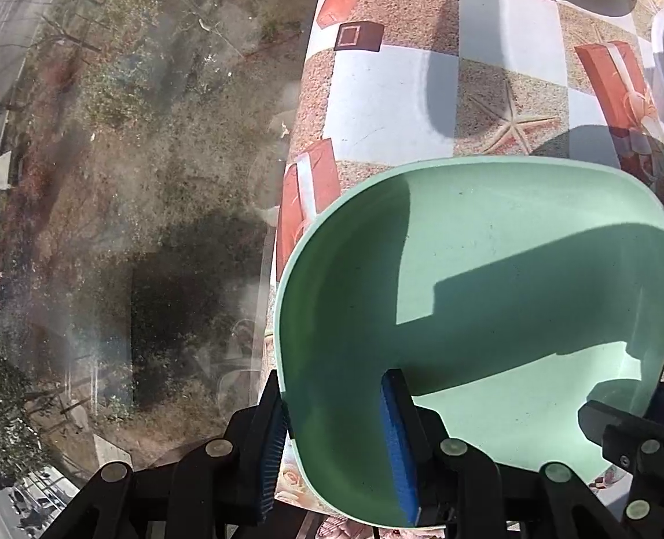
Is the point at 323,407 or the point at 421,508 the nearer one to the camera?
the point at 421,508

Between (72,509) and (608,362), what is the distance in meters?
0.196

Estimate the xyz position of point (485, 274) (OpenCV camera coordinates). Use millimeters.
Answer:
(57, 2, 124)

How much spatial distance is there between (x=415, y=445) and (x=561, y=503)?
0.041 metres

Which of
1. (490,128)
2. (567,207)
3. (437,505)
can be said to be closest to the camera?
(437,505)

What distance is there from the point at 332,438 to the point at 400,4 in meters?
0.245

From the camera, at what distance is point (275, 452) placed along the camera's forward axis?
9.2 centimetres

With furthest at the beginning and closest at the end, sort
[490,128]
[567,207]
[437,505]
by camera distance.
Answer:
1. [490,128]
2. [567,207]
3. [437,505]

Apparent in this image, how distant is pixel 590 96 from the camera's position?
16.3 centimetres

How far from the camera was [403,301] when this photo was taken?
13.1cm

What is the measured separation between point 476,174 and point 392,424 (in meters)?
0.083

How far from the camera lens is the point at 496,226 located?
0.392 feet

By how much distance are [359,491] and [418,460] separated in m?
0.064

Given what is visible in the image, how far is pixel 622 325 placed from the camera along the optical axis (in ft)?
0.380

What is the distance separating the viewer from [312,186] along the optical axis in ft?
0.652

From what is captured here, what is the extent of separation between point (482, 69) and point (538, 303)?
0.144 metres

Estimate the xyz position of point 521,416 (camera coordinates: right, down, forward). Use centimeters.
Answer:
(8.6, 6.5, 13.5)

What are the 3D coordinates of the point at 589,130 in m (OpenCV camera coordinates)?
(0.157, -0.088, 0.166)

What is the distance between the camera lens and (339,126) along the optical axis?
19.4 cm

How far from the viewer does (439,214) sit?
4.71 inches

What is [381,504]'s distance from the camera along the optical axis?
12.0cm

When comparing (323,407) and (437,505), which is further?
(323,407)

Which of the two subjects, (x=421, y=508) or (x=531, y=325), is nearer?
(x=421, y=508)
